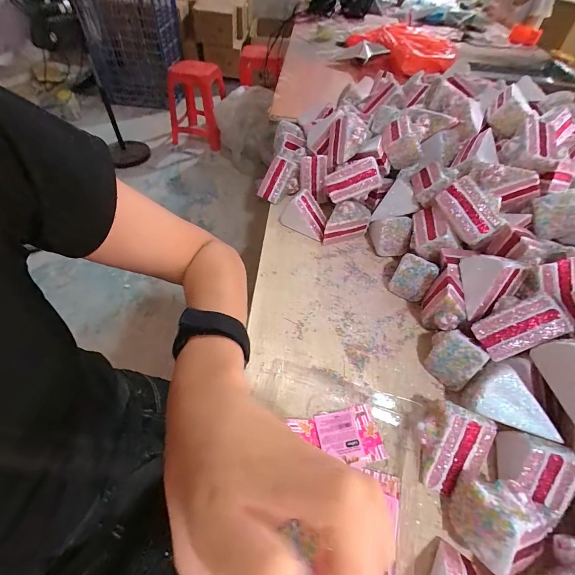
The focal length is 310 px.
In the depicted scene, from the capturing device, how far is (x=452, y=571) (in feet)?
0.869

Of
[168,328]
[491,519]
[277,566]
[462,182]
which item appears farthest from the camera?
[168,328]

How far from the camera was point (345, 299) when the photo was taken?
0.476m

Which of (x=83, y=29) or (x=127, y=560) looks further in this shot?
(x=83, y=29)

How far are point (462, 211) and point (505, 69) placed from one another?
1.391 meters

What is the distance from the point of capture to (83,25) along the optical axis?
1.560 meters

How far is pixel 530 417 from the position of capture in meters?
0.322

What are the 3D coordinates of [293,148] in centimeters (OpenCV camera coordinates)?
(1.3, -29.6, 65.7)

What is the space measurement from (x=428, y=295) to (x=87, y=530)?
1.524 feet

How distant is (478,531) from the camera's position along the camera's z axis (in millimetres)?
273

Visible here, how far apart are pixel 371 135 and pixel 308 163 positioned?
127 mm

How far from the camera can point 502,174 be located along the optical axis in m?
0.439

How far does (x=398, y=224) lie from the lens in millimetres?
501

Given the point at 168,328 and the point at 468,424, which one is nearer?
the point at 468,424

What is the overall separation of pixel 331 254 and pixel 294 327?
163mm

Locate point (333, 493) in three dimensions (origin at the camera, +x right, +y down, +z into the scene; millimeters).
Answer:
(15, 69, 103)

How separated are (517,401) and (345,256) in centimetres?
30.3

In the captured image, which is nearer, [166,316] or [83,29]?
[166,316]

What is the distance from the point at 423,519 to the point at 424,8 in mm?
2887

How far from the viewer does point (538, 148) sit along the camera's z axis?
459 mm

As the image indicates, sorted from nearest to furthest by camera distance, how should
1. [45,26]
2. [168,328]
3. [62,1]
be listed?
1. [168,328]
2. [62,1]
3. [45,26]

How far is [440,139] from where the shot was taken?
1.741 ft

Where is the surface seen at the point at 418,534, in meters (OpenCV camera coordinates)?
(0.128, 0.241, 0.301)
